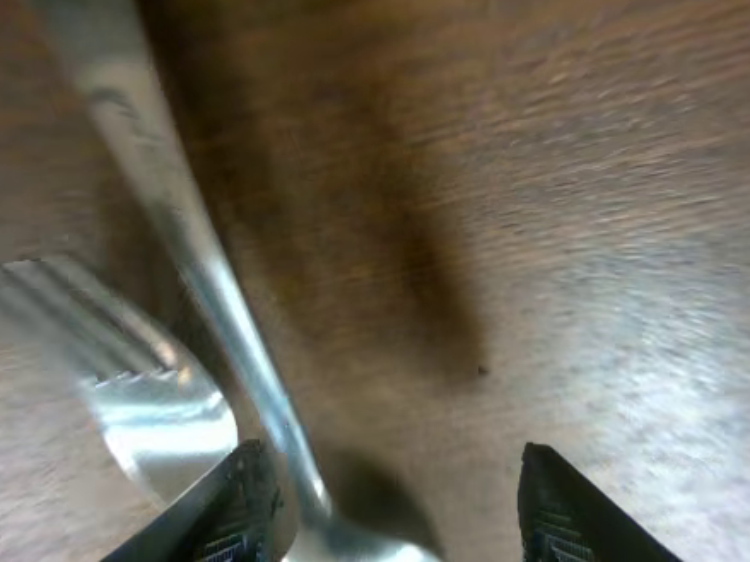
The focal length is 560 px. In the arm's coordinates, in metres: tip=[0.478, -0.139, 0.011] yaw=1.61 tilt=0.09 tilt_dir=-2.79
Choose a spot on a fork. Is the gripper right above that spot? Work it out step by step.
Fork: at (132, 395)
Where the gripper would land: (393, 412)
Gap right in the picture ≈ -0.052 m
Gap up in the picture ≈ 0.003 m
Picture right, in the arm's axes = (cos(yaw), sin(yaw)) = (cos(1.61), sin(1.61)) = (-0.039, 0.999)
Picture up, in the arm's axes = (-sin(yaw), cos(yaw)) = (-0.999, -0.039)
Move = gap right × picture right + gap up × picture up = -0.052 × (-0.039, 0.999) + 0.003 × (-0.999, -0.039) = (-0.001, -0.052) m
Target = tip + move = (0.478, -0.139) + (-0.001, -0.052) = (0.477, -0.191) m
Distance to move = √((-0.001)² + (-0.052)²) = 0.052 m
Lined up (within 0.02 m)? 0.052 ≥ 0.02, so no
